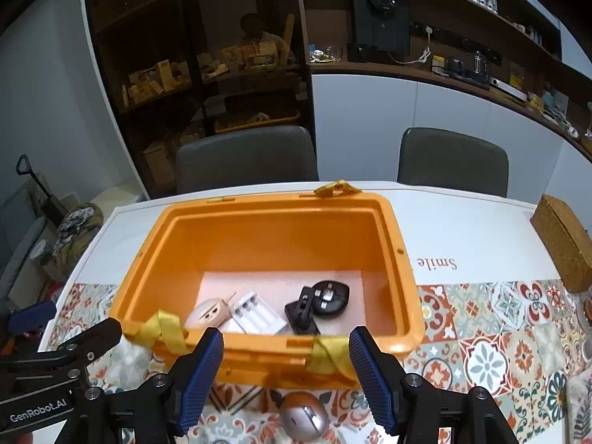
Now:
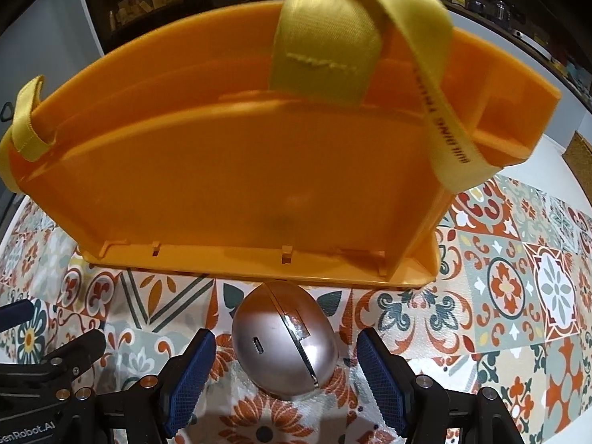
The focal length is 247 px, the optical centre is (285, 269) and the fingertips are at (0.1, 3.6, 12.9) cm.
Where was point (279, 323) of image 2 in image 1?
[302, 411]
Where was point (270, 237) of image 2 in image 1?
[295, 368]
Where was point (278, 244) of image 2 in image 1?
[298, 372]
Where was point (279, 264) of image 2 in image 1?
[299, 382]
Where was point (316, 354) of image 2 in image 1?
[319, 423]
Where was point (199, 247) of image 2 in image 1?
[255, 372]
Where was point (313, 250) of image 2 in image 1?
[317, 373]
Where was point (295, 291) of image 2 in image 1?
[308, 396]
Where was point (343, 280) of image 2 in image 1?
[332, 387]
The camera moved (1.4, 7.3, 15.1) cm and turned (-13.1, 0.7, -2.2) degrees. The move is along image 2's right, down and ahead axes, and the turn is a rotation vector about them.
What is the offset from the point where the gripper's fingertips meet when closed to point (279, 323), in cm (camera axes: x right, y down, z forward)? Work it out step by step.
Match in image 1: (302, 411)
Lens distortion: too large to triangulate
Estimated depth ~ 11.8 cm
Right of the camera = (x - centre x) * depth / focal length = (279 - 285) * 11.8 / 247 = -0.3 cm
Down from the camera = (y - centre y) * depth / focal length = (323 - 269) * 11.8 / 247 = 2.6 cm
From the fingertips = (right, down, depth) - fingertips = (-0.3, 2.6, 11.8) - (0.1, 3.6, 12.9) = (-0.4, -1.0, -1.1) cm
Between the fingers? maybe
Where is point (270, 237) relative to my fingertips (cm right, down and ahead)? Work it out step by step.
Match in image 1: (295, 368)
Lens distortion: too large to triangulate
Estimated depth ~ 13.9 cm
Right of the camera = (x - centre x) * depth / focal length = (270 - 285) * 13.9 / 247 = -0.8 cm
Down from the camera = (y - centre y) * depth / focal length = (237 - 269) * 13.9 / 247 = -1.8 cm
From the fingertips = (right, down, depth) - fingertips = (-0.8, -1.8, 13.9) - (0.1, 3.6, 12.9) = (-0.9, -5.4, 1.0) cm
Between the fingers? no
